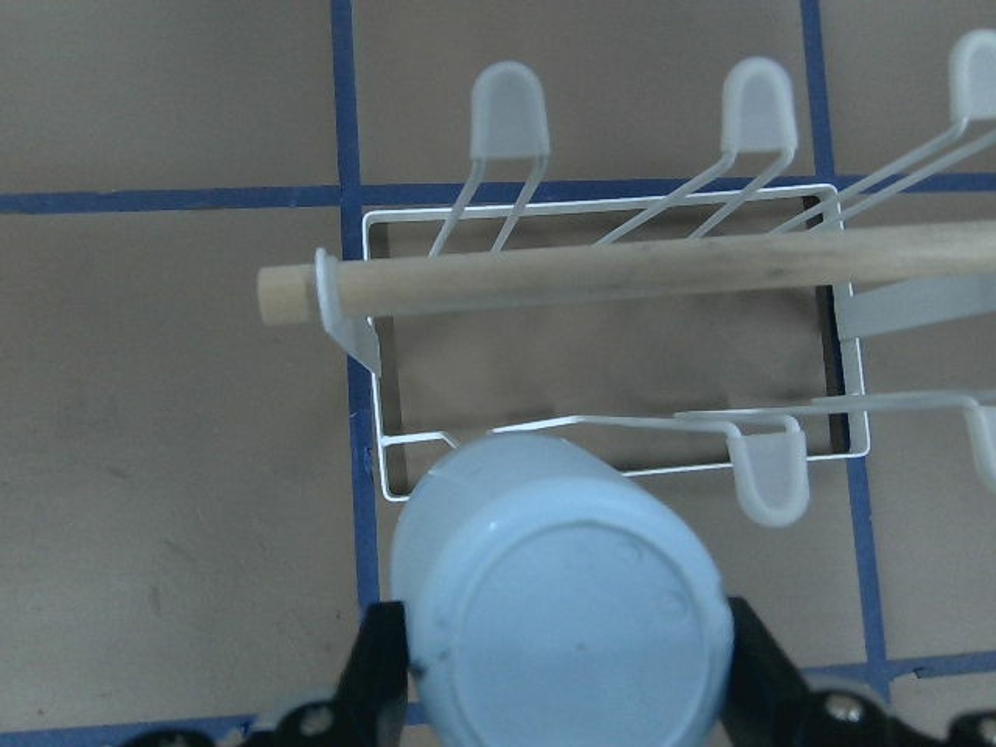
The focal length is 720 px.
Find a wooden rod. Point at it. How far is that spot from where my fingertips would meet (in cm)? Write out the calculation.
Where the fingertips would meet: at (554, 634), depth ≈ 16.0 cm
Wooden rod: at (897, 252), depth ≈ 17.4 cm
Forward = object depth - fingertip depth = 17.4 - 16.0 = 1.4 cm
Right of the fingertips ≈ 8.4 cm
Down from the fingertips ≈ -8.7 cm
Distance = √(forward² + right² + down²) = √(1.4² + 8.4² + (-8.7)²) = 12.2 cm
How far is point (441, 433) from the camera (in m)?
0.332
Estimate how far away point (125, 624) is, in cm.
31.8
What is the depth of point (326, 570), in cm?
32.7
